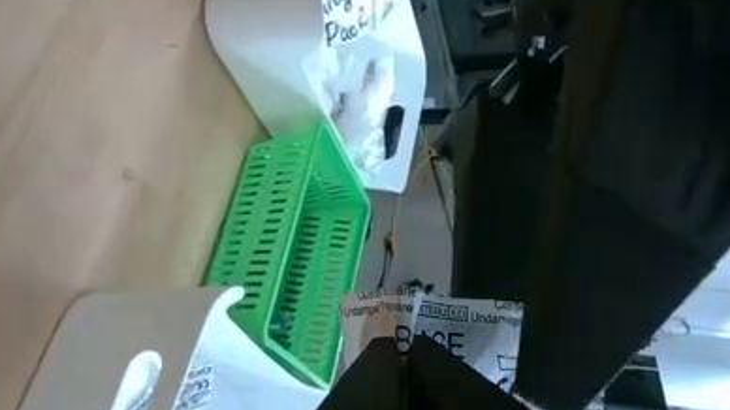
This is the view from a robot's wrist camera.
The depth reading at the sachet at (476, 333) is 11.0 cm.
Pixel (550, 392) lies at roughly 10.0 cm from the camera.
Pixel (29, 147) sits 25.3 cm from the camera.
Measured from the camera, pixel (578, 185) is 9.9 cm away.
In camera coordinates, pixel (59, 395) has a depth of 24.1 cm.
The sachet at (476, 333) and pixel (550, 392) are 1.7 cm apart.
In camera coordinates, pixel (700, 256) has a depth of 10.0 cm.
